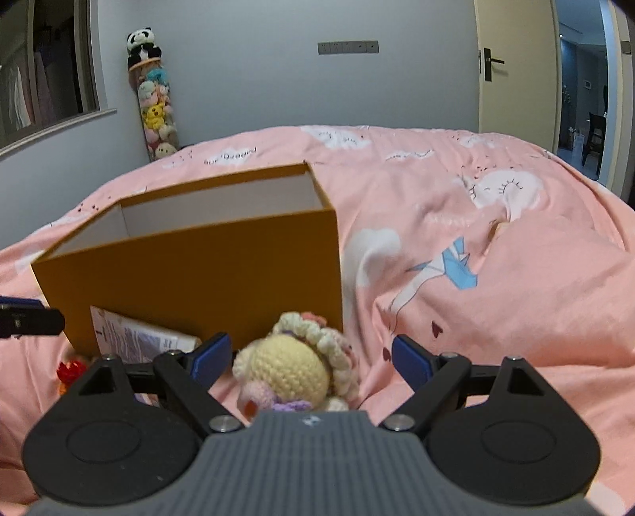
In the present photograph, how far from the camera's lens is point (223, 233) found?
201mm

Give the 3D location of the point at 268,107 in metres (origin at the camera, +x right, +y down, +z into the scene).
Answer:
(-0.322, -1.191, 1.972)

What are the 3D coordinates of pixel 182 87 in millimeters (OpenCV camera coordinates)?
(-1026, -1424, 1882)

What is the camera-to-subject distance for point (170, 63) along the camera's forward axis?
1.749 meters

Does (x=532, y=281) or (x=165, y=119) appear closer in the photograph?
(x=532, y=281)

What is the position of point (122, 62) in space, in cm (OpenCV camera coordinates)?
(-146.2, -157.6, 151.6)

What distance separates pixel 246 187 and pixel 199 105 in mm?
2117

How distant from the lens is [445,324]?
0.223m

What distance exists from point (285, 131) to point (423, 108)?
144.8cm

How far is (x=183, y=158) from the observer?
43.53 inches

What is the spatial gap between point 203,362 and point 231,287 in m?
0.122

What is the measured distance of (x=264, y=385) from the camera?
0.154m

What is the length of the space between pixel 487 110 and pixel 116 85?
274.6 centimetres

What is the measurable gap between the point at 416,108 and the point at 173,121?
6.158 ft

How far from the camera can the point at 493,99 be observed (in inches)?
63.65

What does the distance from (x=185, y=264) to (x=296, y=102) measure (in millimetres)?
2102

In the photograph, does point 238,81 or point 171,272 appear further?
point 238,81

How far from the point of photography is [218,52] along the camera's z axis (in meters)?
1.723

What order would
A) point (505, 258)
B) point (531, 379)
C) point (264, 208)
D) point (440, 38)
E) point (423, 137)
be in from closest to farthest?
1. point (531, 379)
2. point (505, 258)
3. point (264, 208)
4. point (423, 137)
5. point (440, 38)

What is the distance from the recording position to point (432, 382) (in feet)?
0.252

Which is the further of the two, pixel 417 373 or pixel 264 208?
pixel 264 208

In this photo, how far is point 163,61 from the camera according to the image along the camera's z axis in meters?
1.734

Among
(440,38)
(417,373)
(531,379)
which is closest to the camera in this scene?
(531,379)
